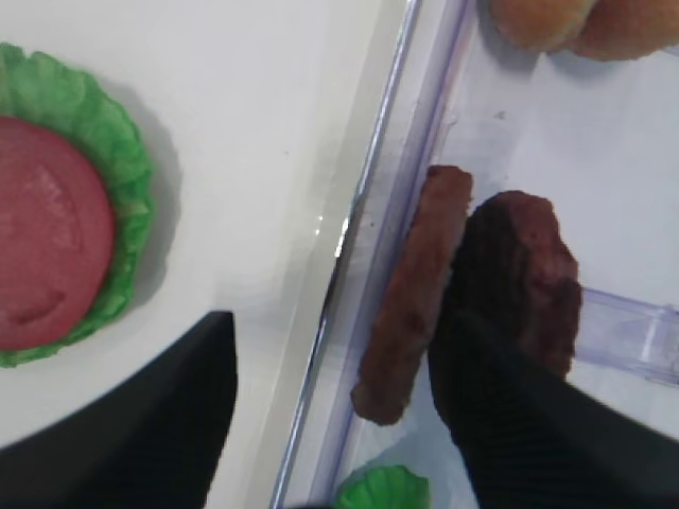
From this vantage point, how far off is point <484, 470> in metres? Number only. 0.087
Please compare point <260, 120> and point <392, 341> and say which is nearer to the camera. point <392, 341>
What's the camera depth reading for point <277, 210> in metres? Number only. 0.226
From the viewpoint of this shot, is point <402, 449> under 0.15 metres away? no
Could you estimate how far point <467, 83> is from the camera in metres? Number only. 0.230
